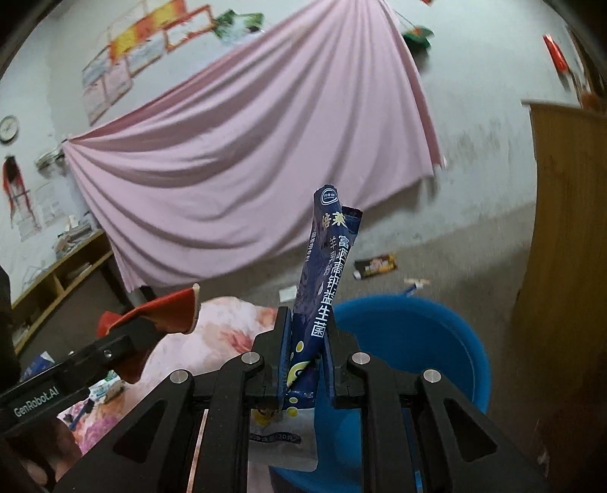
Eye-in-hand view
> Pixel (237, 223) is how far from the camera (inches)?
39.7 in.
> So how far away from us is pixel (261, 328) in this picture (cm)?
36.0 cm.
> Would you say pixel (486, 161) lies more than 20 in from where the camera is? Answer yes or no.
Yes.
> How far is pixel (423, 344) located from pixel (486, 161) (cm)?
126.9 cm.
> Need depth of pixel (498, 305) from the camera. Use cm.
62.9 cm.
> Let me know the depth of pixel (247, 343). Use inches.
12.7 in.
